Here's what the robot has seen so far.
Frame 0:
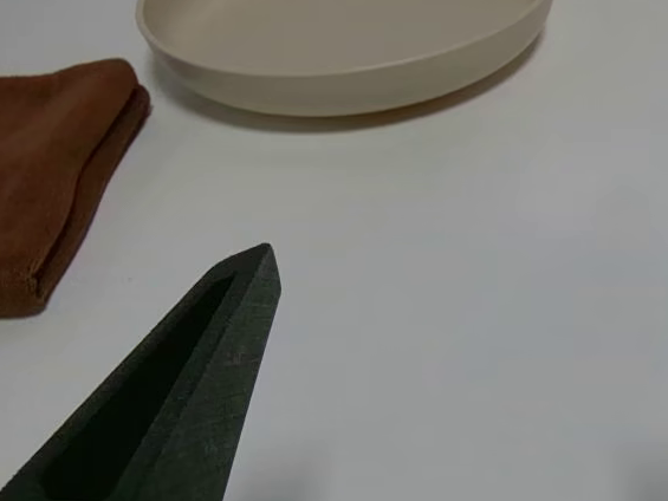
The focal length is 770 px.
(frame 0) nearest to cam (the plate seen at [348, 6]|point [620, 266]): Point [620, 266].
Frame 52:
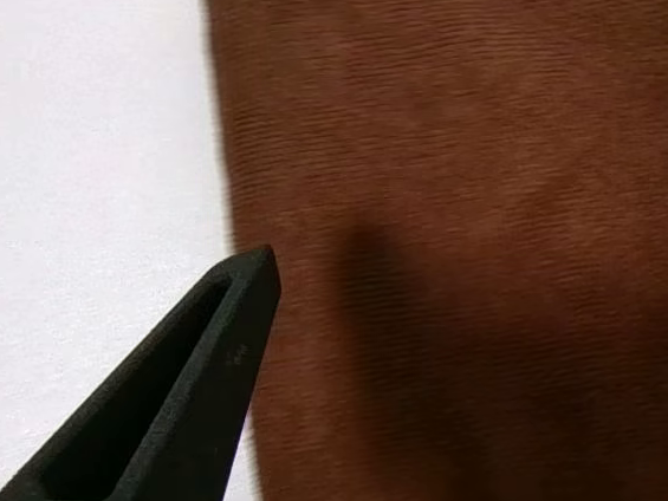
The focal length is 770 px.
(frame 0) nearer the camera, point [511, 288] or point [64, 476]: Point [64, 476].
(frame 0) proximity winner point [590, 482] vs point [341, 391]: Point [590, 482].
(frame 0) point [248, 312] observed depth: 11.9 centimeters.
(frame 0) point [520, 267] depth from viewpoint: 26.7 centimeters.
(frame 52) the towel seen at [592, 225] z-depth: 15.0 centimeters.
